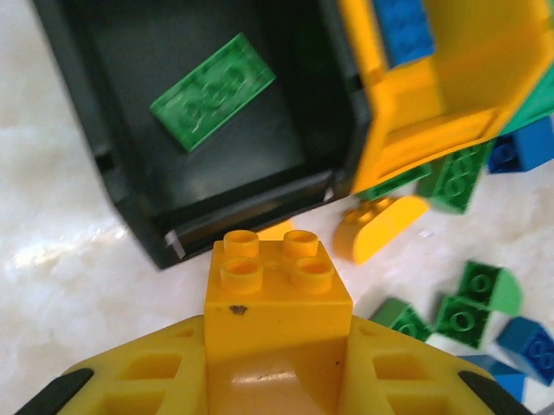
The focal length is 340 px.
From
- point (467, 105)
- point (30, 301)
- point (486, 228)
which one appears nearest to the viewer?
point (30, 301)

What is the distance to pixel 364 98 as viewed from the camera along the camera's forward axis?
15.5 cm

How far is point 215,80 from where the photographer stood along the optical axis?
7.56 inches

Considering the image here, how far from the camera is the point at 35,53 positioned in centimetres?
18.6

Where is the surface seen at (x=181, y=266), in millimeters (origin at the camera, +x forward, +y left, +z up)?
(213, 56, -35)

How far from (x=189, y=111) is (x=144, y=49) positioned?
50 mm

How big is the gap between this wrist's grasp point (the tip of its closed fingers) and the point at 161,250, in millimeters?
88

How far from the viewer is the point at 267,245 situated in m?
0.096

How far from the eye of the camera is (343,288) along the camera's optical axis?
0.078m

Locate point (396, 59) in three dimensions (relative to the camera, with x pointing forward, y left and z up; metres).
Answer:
(0.224, -0.083, 0.100)

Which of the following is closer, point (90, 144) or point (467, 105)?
point (90, 144)

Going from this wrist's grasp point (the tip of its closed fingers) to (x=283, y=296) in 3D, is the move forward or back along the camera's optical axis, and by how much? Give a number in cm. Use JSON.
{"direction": "back", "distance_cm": 2.0}

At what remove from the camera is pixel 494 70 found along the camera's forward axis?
0.695 ft

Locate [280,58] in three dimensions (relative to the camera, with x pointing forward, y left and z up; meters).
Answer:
(0.208, -0.005, 0.093)

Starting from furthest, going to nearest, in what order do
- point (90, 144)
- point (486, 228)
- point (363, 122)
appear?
1. point (486, 228)
2. point (363, 122)
3. point (90, 144)

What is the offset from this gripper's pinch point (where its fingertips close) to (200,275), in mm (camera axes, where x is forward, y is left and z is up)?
(123, 46, -7)

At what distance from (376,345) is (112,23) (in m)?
0.215

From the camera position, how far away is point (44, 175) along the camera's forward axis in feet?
0.624

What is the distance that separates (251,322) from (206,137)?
138 millimetres

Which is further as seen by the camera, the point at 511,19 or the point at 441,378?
the point at 511,19

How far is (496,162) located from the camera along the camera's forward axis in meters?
0.268

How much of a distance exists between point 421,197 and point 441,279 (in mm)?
72

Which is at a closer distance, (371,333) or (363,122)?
(371,333)

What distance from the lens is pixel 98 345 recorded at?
0.202 meters

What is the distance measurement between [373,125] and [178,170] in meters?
0.116

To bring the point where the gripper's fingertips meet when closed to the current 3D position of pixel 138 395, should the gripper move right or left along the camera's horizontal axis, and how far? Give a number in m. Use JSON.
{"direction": "left", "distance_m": 0.024}

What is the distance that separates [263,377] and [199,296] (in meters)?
0.147
